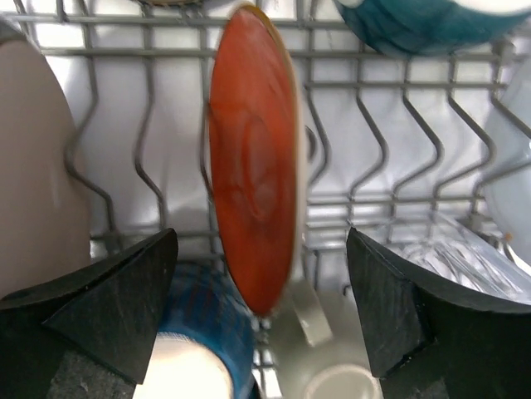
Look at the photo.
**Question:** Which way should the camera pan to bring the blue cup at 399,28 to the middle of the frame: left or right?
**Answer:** right

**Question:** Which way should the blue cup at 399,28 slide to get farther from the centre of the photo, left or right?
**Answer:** right

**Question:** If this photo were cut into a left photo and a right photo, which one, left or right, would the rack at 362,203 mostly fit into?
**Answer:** right

